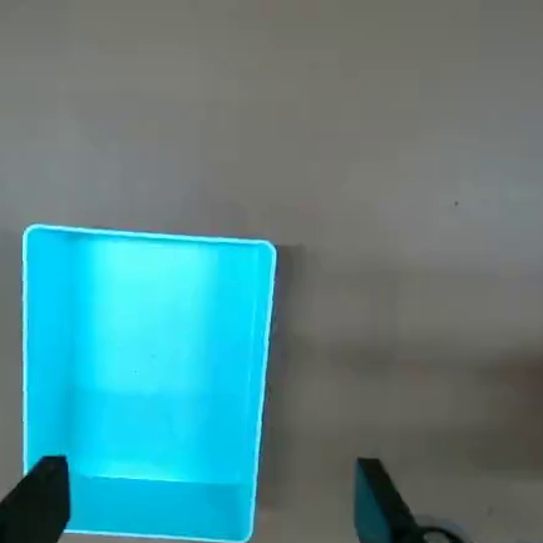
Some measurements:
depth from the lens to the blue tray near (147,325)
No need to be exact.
23 inches
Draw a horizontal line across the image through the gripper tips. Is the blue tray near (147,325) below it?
no
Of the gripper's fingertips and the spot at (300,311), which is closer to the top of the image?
the spot at (300,311)
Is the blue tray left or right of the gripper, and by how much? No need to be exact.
4 inches to the left
